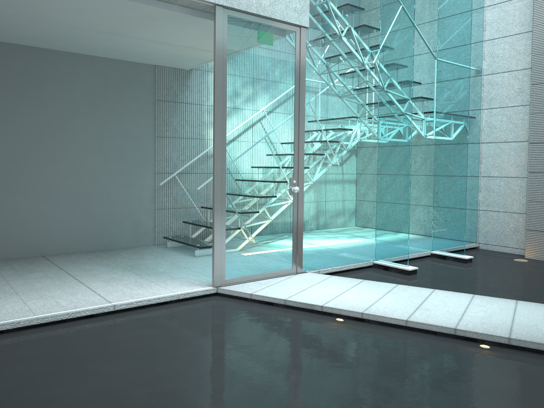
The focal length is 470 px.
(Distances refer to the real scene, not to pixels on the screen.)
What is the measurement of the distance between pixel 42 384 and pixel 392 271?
3.12 m

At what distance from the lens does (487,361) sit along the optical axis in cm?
233

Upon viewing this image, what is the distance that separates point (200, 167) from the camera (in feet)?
18.3

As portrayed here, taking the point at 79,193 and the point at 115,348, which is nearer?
the point at 115,348

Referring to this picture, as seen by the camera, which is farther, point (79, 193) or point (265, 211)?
point (79, 193)

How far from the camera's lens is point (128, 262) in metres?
4.31

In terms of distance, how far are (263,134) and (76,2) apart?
160 centimetres

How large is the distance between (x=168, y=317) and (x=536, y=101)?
172 inches

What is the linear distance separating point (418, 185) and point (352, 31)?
1750 mm

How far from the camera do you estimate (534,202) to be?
16.5ft

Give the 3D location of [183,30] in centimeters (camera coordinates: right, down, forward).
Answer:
(-73, -129, 387)

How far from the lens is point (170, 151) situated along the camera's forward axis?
5.34 metres

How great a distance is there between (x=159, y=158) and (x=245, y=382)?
11.8 feet

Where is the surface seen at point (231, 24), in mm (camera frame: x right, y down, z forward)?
(-299, -1203, 3463)

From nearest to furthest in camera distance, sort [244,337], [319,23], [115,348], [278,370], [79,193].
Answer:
[278,370], [115,348], [244,337], [319,23], [79,193]

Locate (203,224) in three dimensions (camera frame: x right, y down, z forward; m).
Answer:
(-0.73, 0.40, 5.01)

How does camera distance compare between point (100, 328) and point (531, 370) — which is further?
point (100, 328)

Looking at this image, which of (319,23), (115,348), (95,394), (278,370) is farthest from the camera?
(319,23)

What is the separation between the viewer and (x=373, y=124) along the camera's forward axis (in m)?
4.46

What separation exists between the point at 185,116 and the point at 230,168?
2155 mm

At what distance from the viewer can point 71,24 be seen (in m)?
3.73

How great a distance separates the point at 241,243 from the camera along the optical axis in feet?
11.8

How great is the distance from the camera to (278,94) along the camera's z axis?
376 cm
